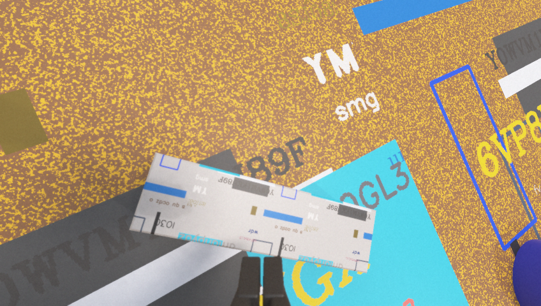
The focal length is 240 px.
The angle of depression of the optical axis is 72°.
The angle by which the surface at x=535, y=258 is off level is 90°.
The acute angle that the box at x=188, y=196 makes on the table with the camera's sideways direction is 14°.
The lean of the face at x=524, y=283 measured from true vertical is 0°.
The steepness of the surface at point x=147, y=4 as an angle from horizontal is 0°.
